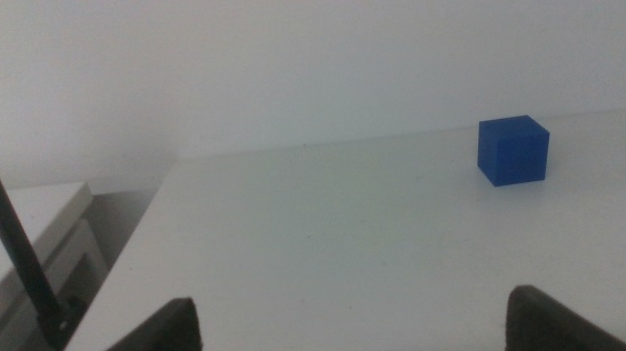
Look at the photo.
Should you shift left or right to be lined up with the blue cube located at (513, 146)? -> The answer is right.
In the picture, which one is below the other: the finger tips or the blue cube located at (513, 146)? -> In the picture, the finger tips are below the blue cube located at (513, 146).
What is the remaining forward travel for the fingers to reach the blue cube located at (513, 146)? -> Estimated 36.9 centimeters.
